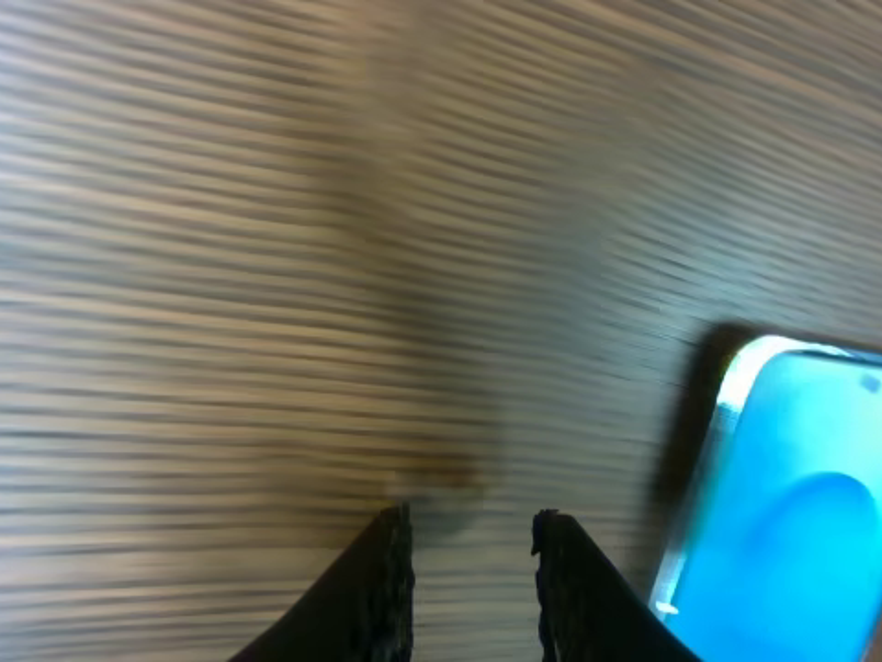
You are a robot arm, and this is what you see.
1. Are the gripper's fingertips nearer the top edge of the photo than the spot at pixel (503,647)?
yes
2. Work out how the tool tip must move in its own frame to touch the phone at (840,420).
right: 0.07 m; up: 0.00 m; forward: 0.03 m
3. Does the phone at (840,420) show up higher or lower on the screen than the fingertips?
higher
